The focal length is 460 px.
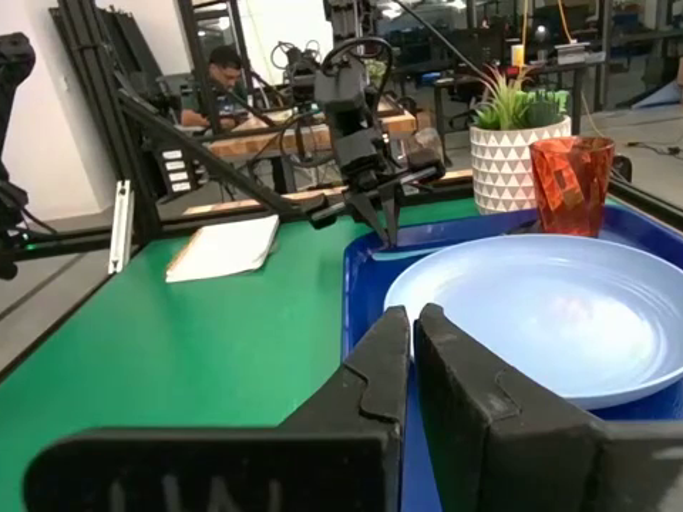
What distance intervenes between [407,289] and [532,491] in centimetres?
39.1

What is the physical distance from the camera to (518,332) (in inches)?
14.81

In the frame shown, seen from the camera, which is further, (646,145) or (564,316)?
(646,145)

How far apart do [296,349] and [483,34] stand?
148.29 inches

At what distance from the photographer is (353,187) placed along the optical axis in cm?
56.8

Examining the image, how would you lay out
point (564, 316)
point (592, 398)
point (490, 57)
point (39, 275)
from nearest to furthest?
1. point (592, 398)
2. point (564, 316)
3. point (39, 275)
4. point (490, 57)

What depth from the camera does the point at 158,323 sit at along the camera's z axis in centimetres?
51.0

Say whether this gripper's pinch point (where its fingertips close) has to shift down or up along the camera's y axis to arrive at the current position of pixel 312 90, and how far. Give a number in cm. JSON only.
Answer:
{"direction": "up", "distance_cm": 21.4}

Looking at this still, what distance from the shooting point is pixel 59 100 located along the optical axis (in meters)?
3.71

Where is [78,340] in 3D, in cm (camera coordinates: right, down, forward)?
(-27.3, 8.8, 50.2)

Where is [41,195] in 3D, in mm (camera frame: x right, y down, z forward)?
(-2456, -499, 3963)

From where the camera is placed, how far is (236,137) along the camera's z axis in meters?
1.84

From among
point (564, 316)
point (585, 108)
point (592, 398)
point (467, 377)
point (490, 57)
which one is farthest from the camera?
point (585, 108)

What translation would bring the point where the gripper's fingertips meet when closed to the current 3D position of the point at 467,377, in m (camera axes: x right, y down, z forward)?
(0.000, 0.001, -0.040)

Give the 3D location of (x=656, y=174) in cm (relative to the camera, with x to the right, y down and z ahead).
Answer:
(223.2, -57.9, 308.0)

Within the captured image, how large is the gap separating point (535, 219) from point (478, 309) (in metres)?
0.23

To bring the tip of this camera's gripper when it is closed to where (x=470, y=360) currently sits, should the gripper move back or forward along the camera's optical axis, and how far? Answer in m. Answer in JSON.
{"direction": "back", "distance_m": 0.033}

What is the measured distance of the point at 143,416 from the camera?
1.218 feet

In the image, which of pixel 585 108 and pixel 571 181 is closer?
pixel 571 181

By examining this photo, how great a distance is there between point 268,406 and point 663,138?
468.0cm

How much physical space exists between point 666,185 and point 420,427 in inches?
131.99

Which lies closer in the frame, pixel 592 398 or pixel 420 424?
pixel 592 398

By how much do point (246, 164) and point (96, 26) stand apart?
1079 mm

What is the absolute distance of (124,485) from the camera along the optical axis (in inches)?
1.44

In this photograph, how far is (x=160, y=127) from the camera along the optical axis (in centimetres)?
72.5

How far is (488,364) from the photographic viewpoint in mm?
73

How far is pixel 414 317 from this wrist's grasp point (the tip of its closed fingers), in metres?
0.29
